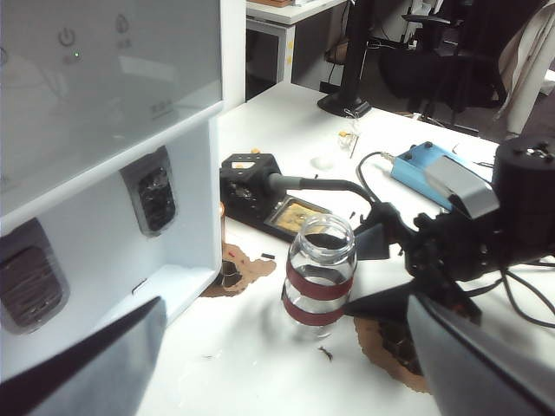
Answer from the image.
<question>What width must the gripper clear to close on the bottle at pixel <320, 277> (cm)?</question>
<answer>Just about 6 cm.</answer>
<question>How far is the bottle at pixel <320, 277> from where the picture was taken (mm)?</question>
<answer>About 339 mm from the camera.</answer>
